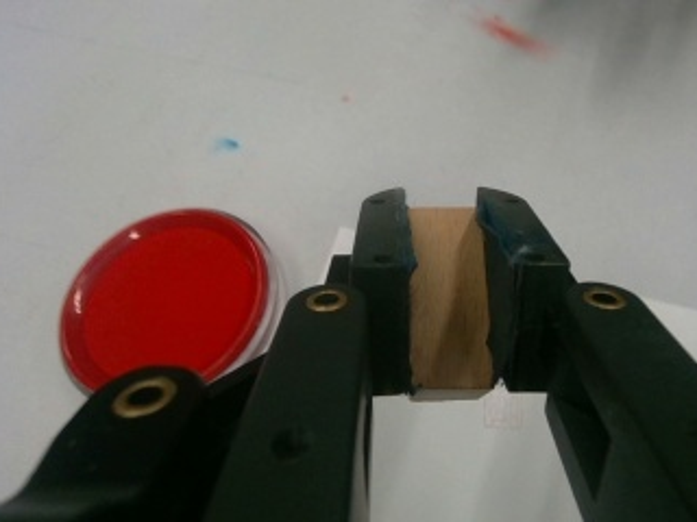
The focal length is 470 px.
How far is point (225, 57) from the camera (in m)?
0.25
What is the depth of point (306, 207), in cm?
20.3
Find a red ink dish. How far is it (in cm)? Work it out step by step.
Pixel: (166, 296)
Edges: (62, 308), (275, 288)
Size in the image = √((275 − 62)² + (308 − 288)²) = 214 px
Physical size ≈ 7.7 cm
Distance from the camera = focal length × physical size / size in the image = 470 × 7.7 / 214 = 16.9 cm
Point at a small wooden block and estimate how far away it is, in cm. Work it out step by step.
Pixel: (449, 299)
Edges: (444, 208), (453, 395)
Size in the image = √((453 − 444)² + (395 − 208)²) = 187 px
Physical size ≈ 3.9 cm
Distance from the camera = focal length × physical size / size in the image = 470 × 3.9 / 187 = 9.8 cm
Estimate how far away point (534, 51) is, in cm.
23.6
